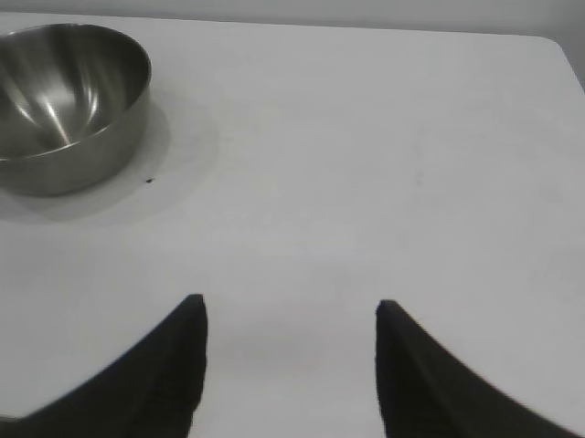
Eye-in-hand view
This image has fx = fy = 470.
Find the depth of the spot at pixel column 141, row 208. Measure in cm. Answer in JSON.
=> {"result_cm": 44.4}
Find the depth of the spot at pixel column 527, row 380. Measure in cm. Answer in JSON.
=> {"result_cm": 32.8}
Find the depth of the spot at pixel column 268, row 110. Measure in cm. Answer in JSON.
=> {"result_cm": 54.1}
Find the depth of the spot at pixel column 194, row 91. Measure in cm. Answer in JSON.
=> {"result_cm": 56.9}
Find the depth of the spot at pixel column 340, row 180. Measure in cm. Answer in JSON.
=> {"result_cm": 46.3}
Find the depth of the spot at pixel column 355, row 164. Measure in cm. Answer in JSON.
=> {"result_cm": 47.7}
